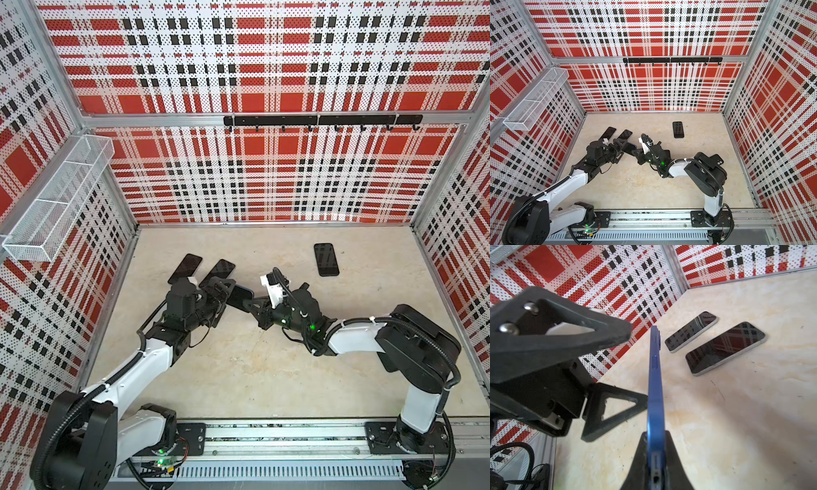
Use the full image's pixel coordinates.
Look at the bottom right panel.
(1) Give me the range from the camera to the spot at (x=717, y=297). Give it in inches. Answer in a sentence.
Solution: The range from the camera to the spot at (x=717, y=297) is 16.6 in.
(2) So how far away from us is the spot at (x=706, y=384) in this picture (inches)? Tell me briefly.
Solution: The spot at (x=706, y=384) is at a depth of 10.2 in.
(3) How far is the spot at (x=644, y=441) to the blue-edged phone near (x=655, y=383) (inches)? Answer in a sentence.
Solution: The real-world distance between the spot at (x=644, y=441) and the blue-edged phone near (x=655, y=383) is approximately 1.3 in.
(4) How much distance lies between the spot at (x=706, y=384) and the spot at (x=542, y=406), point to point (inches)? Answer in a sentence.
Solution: The straight-line distance between the spot at (x=706, y=384) and the spot at (x=542, y=406) is 9.4 in.
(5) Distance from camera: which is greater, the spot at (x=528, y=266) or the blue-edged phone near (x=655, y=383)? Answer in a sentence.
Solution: Of the spot at (x=528, y=266) and the blue-edged phone near (x=655, y=383), the camera is farther from the spot at (x=528, y=266).
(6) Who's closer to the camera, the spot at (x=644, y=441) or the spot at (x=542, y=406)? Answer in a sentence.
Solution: In the comparison between the spot at (x=644, y=441) and the spot at (x=542, y=406), the closer to the camera is the spot at (x=644, y=441).
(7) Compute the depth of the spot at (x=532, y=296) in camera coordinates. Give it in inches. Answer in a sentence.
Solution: The distance between the lens and the spot at (x=532, y=296) is 3.6 in.
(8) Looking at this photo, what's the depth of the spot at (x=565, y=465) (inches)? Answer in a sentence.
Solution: Looking through the camera, the spot at (x=565, y=465) is about 13.2 in away.
